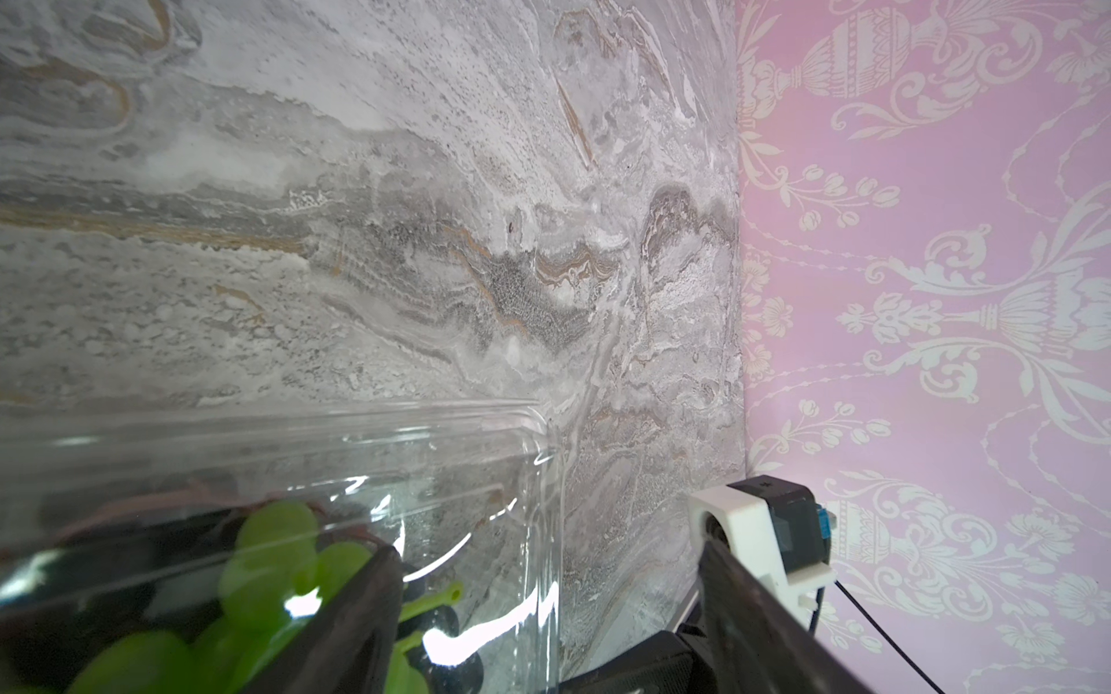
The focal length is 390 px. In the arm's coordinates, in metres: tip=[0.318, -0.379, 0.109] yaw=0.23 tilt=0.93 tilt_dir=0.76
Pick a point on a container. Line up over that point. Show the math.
Container: pixel (133, 499)
Where the gripper would land: (373, 465)
Error right in the picture ≈ -0.067 m
Error up in the picture ≈ 0.009 m, after correcting for the viewing angle (in raw pixels, the point is below the landing spot)
Picture right, in the arm's axes = (cos(yaw), sin(yaw)) = (cos(0.23), sin(0.23)) = (0.974, 0.228)
Picture up, in the arm's axes = (-sin(yaw), cos(yaw)) = (-0.228, 0.974)
Move = error right · picture right + error up · picture up = -0.067 · (0.974, 0.228) + 0.009 · (-0.228, 0.974) = (-0.067, -0.007) m
Goal = tip + move = (0.318, -0.379) + (-0.067, -0.007) = (0.251, -0.386) m
Distance to move = √((-0.067)² + (-0.007)²) = 0.067 m
Lined up to begin with (within 0.02 m)? 0.067 ≥ 0.02, so no
